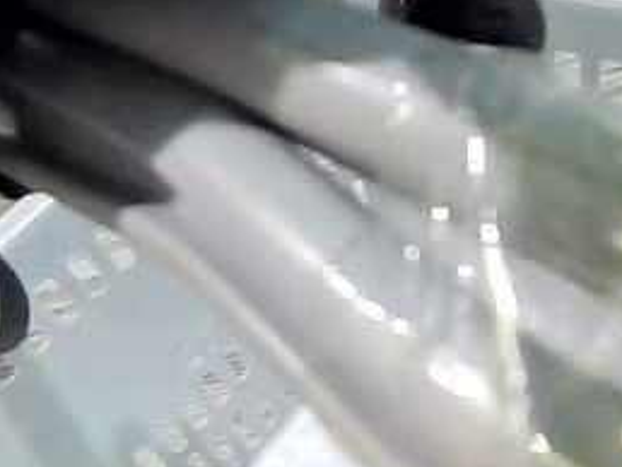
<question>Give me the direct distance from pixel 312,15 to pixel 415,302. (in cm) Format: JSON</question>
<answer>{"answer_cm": 3.1}</answer>
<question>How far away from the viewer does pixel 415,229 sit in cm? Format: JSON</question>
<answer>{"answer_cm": 7.6}</answer>
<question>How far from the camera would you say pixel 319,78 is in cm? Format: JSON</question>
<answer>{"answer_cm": 7.6}</answer>
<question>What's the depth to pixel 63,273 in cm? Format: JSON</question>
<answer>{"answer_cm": 21.6}</answer>
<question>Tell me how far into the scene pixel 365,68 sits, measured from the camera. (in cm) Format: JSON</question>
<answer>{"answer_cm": 7.5}</answer>
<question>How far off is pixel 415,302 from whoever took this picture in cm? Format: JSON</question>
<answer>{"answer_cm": 7.2}</answer>
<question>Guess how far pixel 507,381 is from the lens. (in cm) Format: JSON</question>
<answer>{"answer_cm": 6.9}</answer>
